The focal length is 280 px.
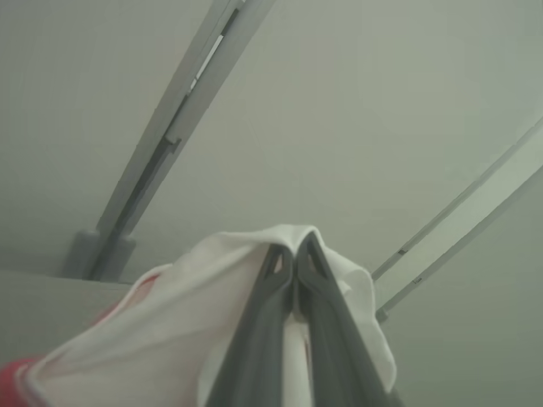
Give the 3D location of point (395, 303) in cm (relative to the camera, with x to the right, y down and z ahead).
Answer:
(49.2, 39.7, 103.4)

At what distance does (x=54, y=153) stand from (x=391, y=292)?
1.15 metres

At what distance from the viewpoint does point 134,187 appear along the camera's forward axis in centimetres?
58.8

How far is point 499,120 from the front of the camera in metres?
0.81

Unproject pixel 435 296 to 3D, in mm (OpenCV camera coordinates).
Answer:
(595, 338, 929)

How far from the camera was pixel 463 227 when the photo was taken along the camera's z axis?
37.67 inches

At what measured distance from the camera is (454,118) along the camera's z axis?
742 mm

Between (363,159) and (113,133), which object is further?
(363,159)

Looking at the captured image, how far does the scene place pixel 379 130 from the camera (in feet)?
2.26

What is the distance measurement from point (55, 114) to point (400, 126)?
715 mm

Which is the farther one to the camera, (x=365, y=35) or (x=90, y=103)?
(x=365, y=35)

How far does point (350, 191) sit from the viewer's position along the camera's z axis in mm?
808

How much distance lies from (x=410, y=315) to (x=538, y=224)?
20.71 inches

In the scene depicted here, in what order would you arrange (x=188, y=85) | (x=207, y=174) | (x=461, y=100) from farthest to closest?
(x=461, y=100)
(x=207, y=174)
(x=188, y=85)

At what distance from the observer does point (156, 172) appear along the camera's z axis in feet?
1.92

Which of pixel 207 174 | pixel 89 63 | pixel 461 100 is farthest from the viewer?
pixel 461 100

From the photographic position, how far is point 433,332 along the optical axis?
2.936 feet

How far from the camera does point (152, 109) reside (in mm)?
502

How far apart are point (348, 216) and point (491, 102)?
0.53 meters

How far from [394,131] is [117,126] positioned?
62.3cm

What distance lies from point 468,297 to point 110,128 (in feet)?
3.58

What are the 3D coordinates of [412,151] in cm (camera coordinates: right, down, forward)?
(41.0, -15.3, 77.7)
